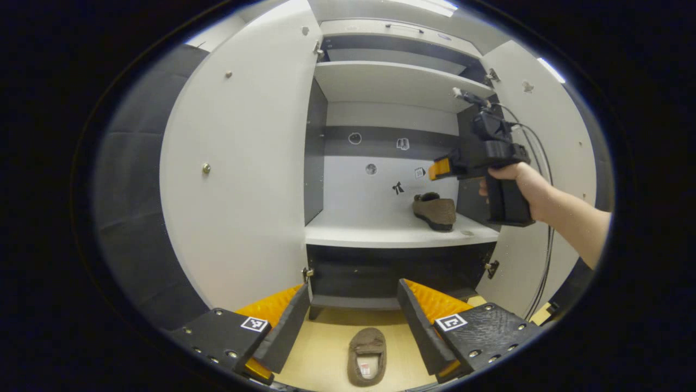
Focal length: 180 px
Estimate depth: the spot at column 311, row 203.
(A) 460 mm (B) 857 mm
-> (A)
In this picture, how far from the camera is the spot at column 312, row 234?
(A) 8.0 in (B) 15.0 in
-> (B)
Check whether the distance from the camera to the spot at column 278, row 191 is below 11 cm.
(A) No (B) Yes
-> (A)
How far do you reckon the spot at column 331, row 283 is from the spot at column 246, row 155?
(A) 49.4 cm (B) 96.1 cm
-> (A)
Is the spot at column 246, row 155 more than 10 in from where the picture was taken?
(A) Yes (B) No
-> (B)
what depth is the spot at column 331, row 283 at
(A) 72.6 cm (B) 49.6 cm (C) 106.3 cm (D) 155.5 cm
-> (B)
